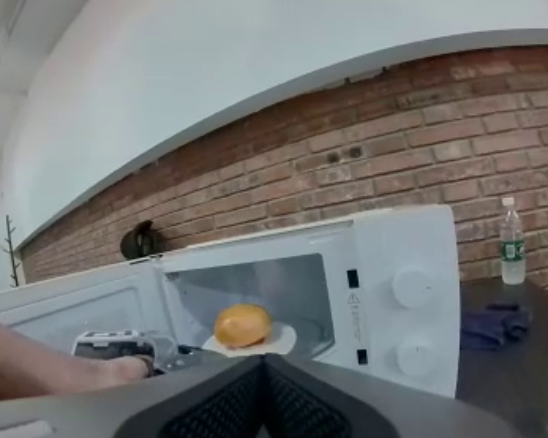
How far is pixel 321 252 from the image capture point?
27.5 cm

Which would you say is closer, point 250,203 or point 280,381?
point 280,381

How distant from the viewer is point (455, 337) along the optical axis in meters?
0.19

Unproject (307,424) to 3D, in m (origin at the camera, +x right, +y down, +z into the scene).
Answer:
(0.011, 0.067, 0.062)

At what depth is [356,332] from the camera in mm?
262

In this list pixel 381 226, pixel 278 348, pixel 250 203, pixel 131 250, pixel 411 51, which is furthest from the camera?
pixel 131 250

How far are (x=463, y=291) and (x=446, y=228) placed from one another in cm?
52.1

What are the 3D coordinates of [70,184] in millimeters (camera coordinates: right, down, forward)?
(-1327, -252, 1278)

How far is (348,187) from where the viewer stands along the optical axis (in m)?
0.74

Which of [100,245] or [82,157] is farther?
[100,245]

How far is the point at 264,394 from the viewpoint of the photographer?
88mm

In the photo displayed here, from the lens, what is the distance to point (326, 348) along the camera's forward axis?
0.35m

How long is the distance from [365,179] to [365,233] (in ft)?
1.76

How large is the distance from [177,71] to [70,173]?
1078 millimetres

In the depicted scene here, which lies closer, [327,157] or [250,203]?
[327,157]

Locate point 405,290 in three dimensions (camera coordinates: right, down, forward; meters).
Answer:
(0.126, 0.066, 0.205)

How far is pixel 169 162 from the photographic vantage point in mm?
1048

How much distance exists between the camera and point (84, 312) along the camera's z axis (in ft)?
0.87

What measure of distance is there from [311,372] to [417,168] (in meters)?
0.74

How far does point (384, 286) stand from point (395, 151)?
58.8 centimetres

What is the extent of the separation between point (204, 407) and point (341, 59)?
764mm

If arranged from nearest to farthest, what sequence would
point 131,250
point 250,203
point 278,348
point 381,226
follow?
point 381,226 → point 278,348 → point 250,203 → point 131,250

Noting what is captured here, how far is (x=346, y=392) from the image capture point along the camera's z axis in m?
0.06
